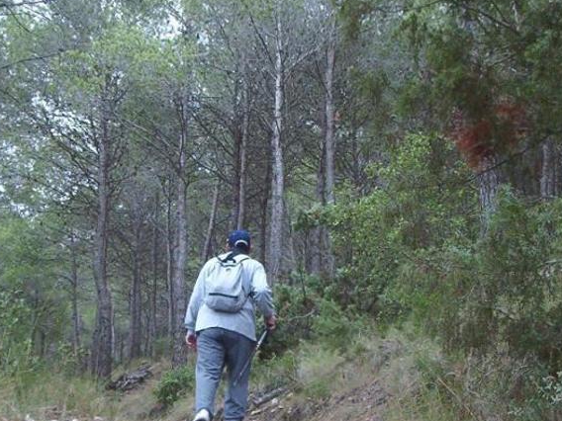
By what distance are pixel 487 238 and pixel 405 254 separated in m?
0.78

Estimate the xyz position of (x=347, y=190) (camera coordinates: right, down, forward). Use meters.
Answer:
(1.22, -0.37, 14.16)

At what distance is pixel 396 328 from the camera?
10.8m

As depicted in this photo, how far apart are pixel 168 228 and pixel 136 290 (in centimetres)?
471

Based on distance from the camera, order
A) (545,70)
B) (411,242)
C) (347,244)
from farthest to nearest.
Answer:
1. (347,244)
2. (411,242)
3. (545,70)

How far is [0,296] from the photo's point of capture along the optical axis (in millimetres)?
8533

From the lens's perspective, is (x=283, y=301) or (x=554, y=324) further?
(x=283, y=301)

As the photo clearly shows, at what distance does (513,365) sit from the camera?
584cm

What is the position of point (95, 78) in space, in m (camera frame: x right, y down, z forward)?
(-4.51, -3.21, 18.88)

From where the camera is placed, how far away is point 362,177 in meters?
20.5

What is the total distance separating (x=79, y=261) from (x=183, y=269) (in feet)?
34.1

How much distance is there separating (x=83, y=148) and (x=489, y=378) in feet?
57.1

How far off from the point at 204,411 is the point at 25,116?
16.4 meters

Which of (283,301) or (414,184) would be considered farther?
(283,301)

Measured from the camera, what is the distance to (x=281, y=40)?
1796 cm

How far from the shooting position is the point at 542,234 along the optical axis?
5.68m

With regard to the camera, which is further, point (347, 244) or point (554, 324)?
point (347, 244)

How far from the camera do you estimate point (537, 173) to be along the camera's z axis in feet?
21.8

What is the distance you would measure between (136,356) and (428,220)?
2776cm

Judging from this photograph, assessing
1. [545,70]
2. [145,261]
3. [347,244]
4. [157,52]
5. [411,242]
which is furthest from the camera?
[145,261]

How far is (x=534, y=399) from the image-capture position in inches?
212

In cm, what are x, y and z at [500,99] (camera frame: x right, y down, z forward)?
(169, -86, 598)

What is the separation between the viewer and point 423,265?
6.05 meters
